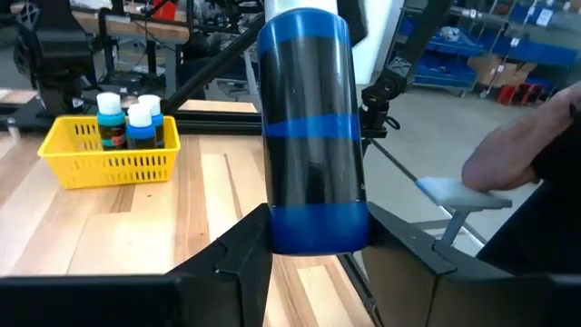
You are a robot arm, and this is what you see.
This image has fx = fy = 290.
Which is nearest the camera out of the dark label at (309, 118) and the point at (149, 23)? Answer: the dark label at (309, 118)
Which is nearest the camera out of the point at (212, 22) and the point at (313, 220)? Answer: the point at (313, 220)
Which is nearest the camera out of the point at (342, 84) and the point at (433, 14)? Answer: the point at (342, 84)
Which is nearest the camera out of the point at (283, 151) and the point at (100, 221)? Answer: the point at (283, 151)
